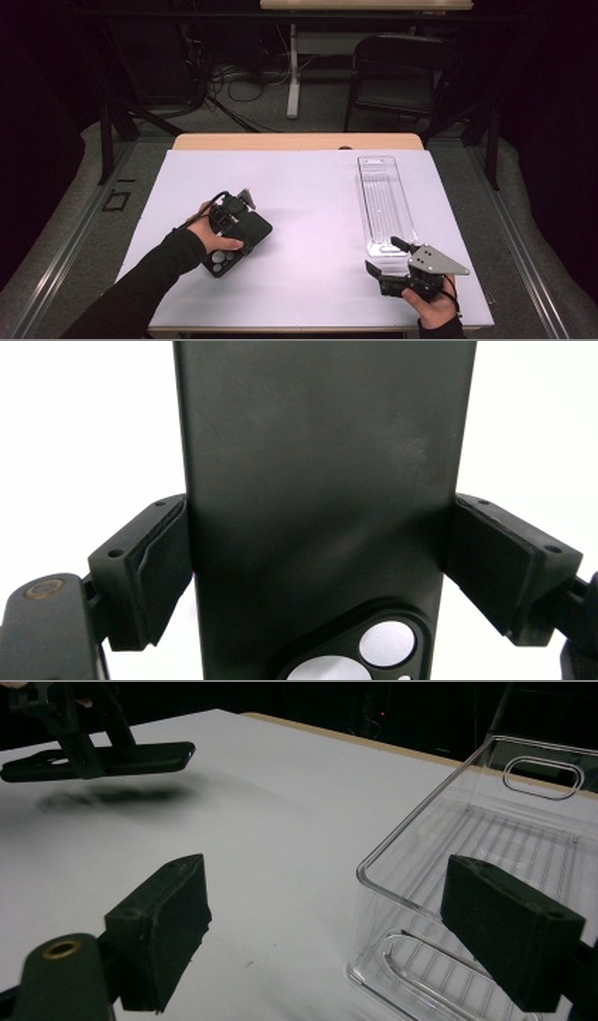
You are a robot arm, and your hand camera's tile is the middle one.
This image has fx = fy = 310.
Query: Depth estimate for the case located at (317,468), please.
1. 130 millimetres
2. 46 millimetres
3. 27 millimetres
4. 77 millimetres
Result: 4
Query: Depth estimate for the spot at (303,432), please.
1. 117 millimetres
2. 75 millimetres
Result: 2
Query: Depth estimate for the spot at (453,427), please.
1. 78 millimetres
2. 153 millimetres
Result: 1
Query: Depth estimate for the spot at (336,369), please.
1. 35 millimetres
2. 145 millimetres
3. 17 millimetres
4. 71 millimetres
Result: 4
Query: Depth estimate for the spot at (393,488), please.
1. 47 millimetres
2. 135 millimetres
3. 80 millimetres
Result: 3
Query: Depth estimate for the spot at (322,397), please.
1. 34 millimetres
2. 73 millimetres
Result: 2
